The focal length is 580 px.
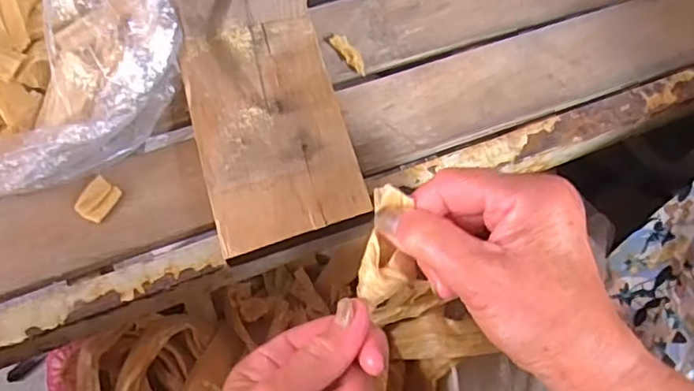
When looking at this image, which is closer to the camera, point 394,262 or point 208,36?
point 394,262

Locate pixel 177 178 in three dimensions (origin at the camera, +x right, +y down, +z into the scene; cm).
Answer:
(-10.2, -1.0, 34.9)

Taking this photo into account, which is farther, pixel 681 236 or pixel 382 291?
pixel 681 236

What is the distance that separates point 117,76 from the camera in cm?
33.4

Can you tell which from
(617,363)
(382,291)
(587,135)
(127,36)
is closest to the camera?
(617,363)

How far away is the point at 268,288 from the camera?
476 mm

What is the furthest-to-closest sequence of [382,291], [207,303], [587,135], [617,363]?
[207,303], [587,135], [382,291], [617,363]

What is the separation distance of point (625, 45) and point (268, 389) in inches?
12.75

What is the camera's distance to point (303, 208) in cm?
32.1

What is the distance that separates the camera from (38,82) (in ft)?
1.124

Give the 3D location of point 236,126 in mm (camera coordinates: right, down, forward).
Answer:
(-64, -40, 338)

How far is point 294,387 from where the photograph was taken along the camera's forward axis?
23.4cm

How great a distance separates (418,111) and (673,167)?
18.03 inches

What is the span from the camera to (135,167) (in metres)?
0.349

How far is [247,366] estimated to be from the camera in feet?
0.843

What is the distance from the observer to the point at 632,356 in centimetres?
21.9

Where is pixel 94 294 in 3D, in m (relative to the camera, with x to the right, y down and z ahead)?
(-0.138, 0.054, 0.319)

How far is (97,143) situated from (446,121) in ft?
0.688

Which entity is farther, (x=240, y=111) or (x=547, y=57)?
(x=547, y=57)

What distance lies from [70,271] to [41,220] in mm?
38

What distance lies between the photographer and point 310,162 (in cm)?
33.2

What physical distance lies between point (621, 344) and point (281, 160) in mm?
196

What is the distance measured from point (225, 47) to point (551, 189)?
0.220 m
